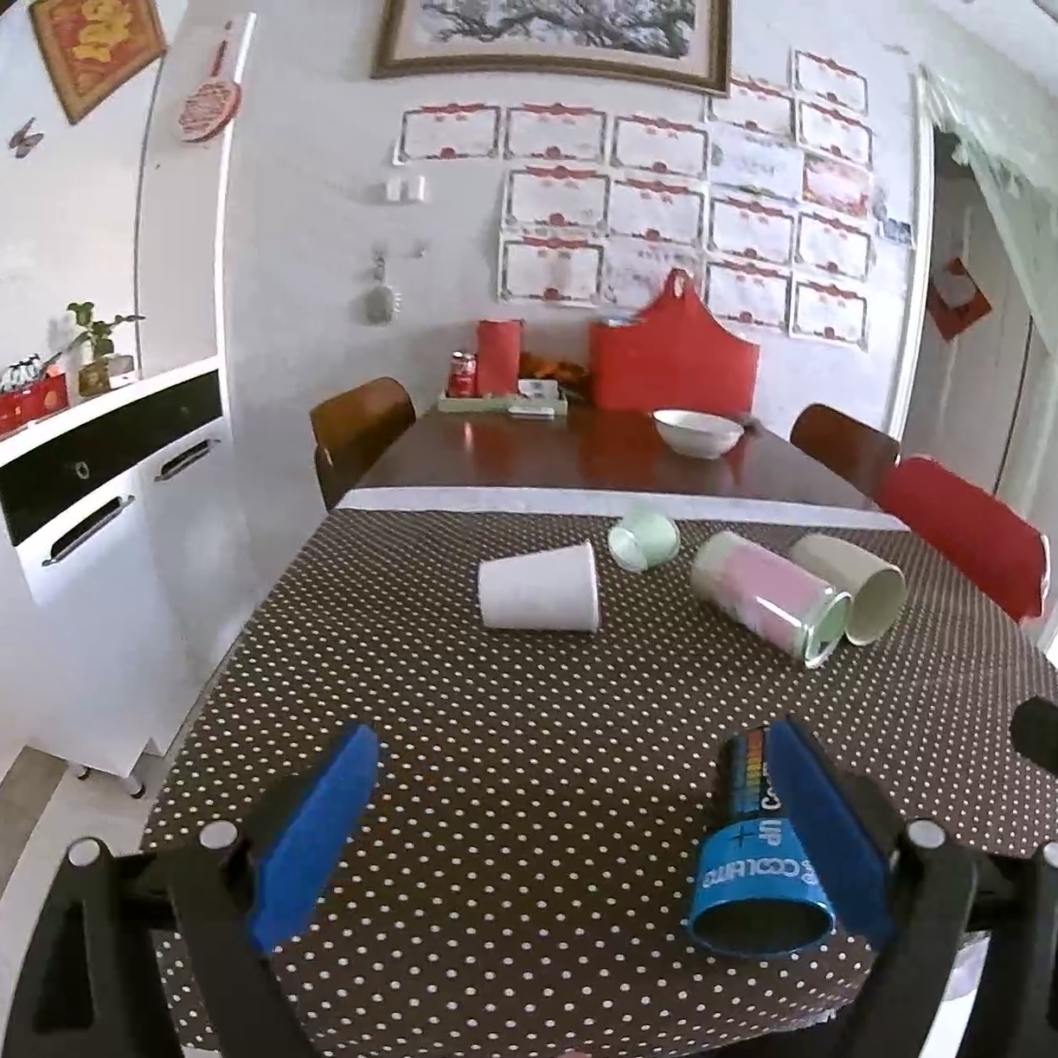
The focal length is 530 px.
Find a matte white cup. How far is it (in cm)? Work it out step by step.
Position in the image: (552, 587)
Edges: (478, 596), (597, 586)
Apparent span = sqrt((597 - 478)^2 + (596 - 586)^2) = 119 px
Real span: about 9.1 cm
Depth = focal length * real span / apparent span = 530 * 9.1 / 119 = 40.5 cm
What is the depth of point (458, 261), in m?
1.212
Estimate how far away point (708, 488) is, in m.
0.777
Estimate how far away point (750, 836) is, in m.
0.205
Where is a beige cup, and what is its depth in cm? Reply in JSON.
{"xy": [849, 567], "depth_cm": 42.4}
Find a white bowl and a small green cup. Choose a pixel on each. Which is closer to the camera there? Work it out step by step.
White bowl: at (695, 435), depth: about 89.3 cm
Small green cup: at (643, 541), depth: about 51.0 cm
Compare the depths: 51.0 < 89.3
Closer: small green cup
